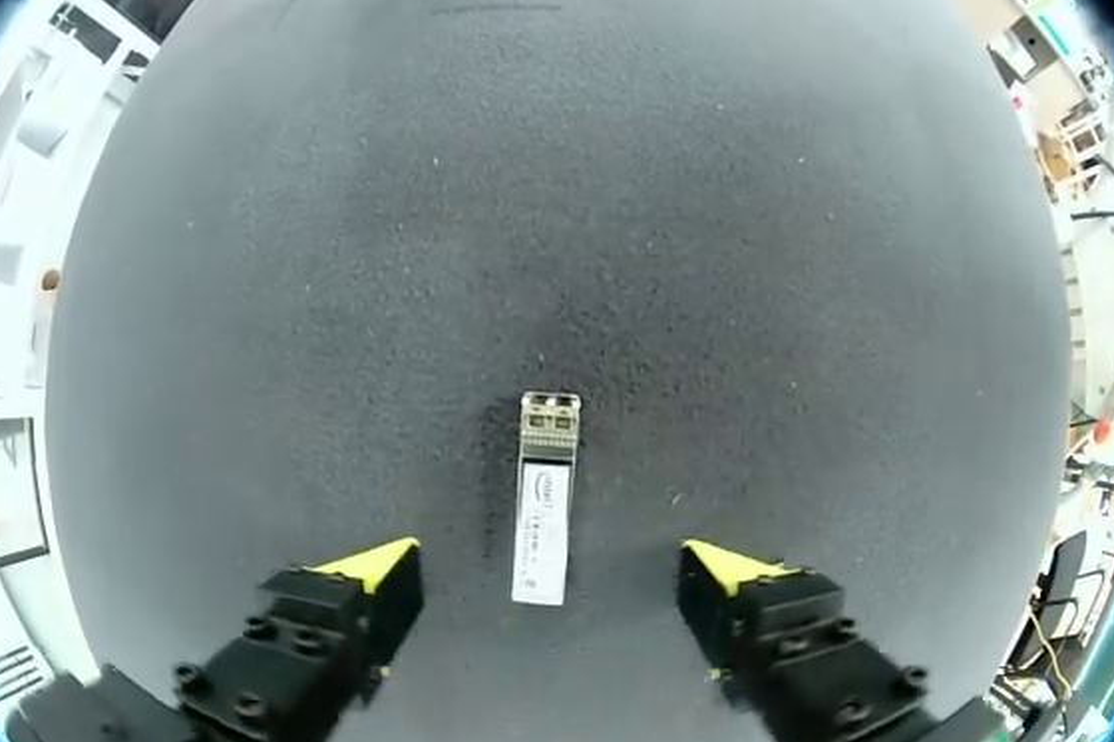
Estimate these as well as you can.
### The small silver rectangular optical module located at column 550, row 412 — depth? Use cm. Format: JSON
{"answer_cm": 9.9}

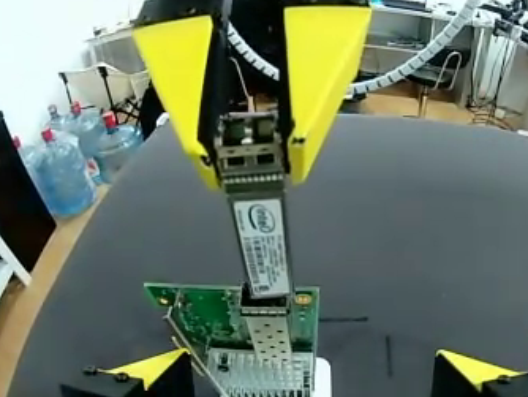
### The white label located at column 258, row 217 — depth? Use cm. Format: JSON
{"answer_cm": 9.0}

